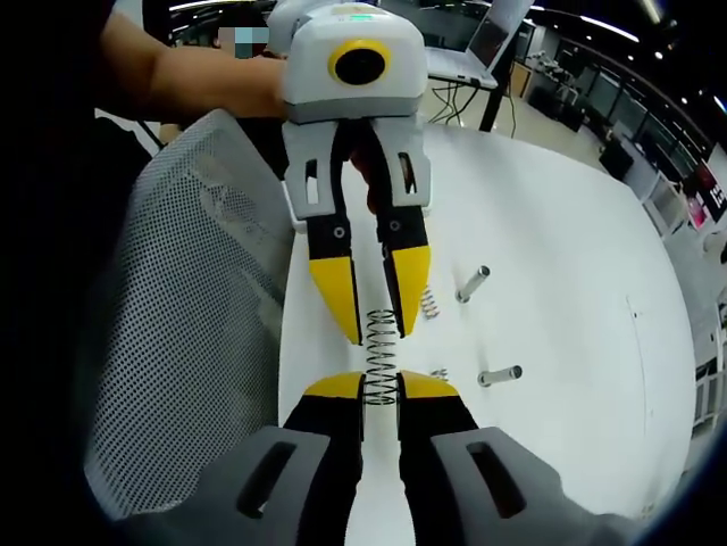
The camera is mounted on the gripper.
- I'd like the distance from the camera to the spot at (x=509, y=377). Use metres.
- 0.158 metres
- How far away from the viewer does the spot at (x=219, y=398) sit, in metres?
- 0.162 metres
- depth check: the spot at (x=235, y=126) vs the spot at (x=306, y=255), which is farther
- the spot at (x=306, y=255)
